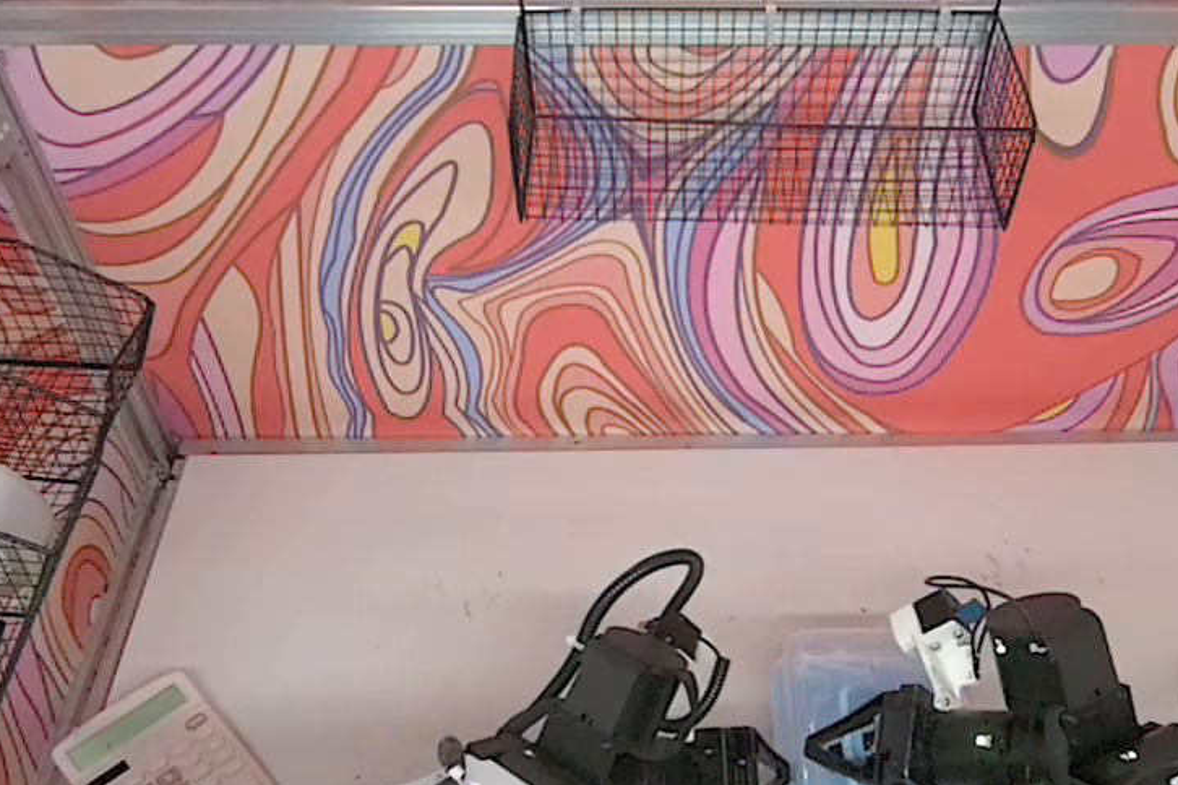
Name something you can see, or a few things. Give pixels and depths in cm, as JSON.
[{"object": "white pink calculator", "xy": [166, 745], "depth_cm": 97.7}]
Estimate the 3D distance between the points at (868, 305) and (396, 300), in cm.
46.0
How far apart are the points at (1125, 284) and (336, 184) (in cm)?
74.7
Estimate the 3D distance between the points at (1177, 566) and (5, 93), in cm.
110.4
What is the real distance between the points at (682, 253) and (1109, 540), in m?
0.499
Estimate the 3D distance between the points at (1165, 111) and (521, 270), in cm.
58.7
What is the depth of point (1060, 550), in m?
1.151
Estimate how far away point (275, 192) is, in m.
1.061
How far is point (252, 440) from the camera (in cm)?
127.4
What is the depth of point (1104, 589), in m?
1.127
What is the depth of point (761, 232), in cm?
110.8
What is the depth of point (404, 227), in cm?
109.2
